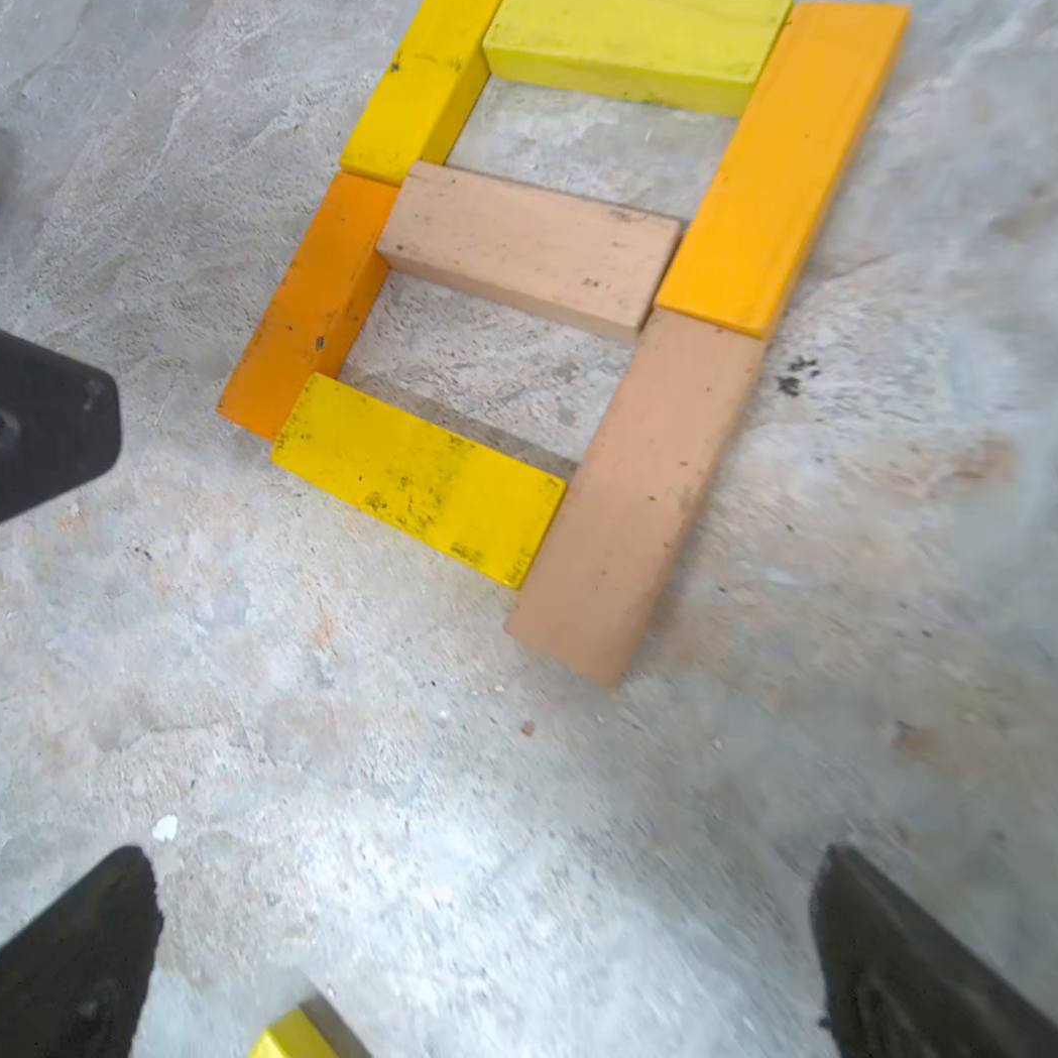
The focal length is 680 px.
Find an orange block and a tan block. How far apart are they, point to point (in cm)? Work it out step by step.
Orange block: pixel (324, 299), depth ≈ 22.8 cm
Tan block: pixel (566, 257), depth ≈ 19.8 cm
Offset across the image ≈ 7.7 cm
Depth offset = 22.8 - 19.8 = 3.0 cm
Total distance = √(offset across the image² + depth offset²) = √(7.7² + 3.0²) = 8.3 cm
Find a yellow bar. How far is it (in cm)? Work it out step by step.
Position in the image: (438, 72)
Edge pixels: (404, 37), (486, 80)
Apparent size = √((486 - 404)² + (80 - 37)²) = 93 px
True size ≈ 3.4 cm
Depth = focal length × true size / apparent size = 680 × 3.4 / 93 = 24.9 cm
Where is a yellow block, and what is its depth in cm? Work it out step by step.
Position in the image: (425, 480)
Edge pixels: (393, 525), (439, 428)
Apparent size = √((439 - 393)² + (525 - 428)²) = 107 px
True size ≈ 3.0 cm
Depth = focal length × true size / apparent size = 680 × 3.0 / 107 = 19.1 cm
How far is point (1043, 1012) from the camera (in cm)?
13.5
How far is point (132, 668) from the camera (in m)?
0.233
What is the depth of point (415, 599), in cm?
20.5
